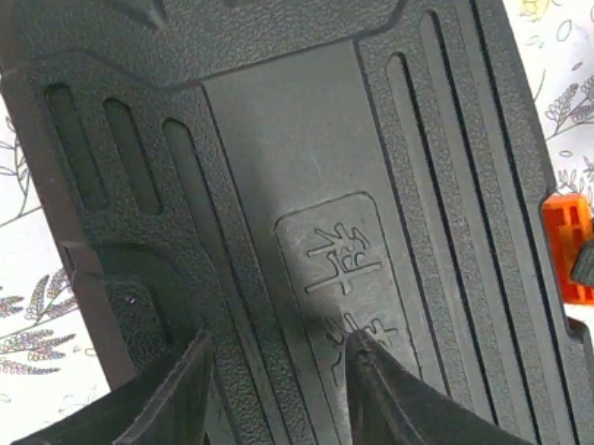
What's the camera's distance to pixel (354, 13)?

Approx. 0.152 m.

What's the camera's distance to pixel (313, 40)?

Approx. 0.149 m.

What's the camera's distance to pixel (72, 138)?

Approx. 0.137 m.

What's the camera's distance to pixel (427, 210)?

Approx. 0.158 m.

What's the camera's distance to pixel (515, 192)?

Approx. 0.164 m.

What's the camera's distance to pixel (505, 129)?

Approx. 0.163 m.

